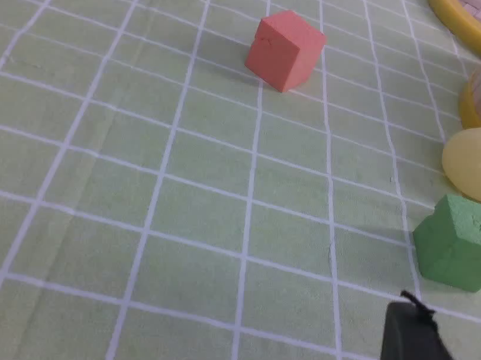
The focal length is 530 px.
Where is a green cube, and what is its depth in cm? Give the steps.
Location: (464, 242)
Edge pixels: (448, 285), (478, 203)
Apparent size = √((478 - 448)² + (285 - 203)²) = 87 px
Actual size ≈ 4.6 cm
Depth = focal length · actual size / apparent size = 530 · 4.6 / 87 = 28.0 cm
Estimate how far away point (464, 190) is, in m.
0.35
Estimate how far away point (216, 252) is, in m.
0.24
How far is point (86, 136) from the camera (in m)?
0.27
